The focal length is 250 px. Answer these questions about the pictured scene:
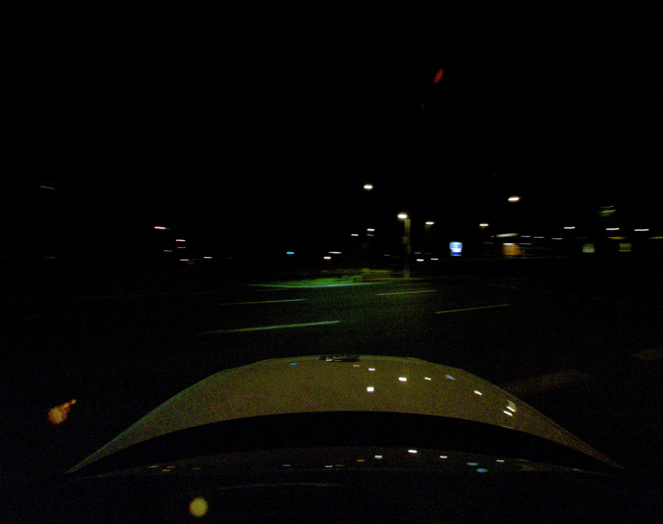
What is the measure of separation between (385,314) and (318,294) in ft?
12.7

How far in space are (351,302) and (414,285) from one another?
5.20 metres

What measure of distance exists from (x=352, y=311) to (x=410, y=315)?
1563 mm

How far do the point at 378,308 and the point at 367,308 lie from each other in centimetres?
35

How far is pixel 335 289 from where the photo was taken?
37.0 feet

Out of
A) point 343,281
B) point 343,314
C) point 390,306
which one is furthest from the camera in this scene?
point 343,281

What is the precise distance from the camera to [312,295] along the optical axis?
9707 millimetres

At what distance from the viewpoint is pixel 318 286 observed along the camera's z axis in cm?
1233

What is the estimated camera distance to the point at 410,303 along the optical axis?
816 centimetres

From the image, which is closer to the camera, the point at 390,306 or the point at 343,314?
the point at 343,314

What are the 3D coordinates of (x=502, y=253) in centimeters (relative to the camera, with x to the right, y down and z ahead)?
(2173, -88, 3234)

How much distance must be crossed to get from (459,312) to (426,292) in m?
3.34

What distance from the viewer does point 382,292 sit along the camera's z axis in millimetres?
10351

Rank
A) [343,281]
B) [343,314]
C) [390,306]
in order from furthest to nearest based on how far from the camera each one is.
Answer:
[343,281] → [390,306] → [343,314]

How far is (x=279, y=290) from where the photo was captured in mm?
10997

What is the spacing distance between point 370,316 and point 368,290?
14.6 feet

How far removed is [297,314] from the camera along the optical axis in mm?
6591

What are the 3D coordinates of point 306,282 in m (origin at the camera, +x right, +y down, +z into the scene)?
(-1.51, 1.10, 12.71)

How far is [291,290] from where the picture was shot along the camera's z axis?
11.3 metres

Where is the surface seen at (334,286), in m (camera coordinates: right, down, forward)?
(-0.07, 1.27, 12.05)

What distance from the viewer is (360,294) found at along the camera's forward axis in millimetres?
9742

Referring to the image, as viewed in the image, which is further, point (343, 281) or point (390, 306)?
point (343, 281)
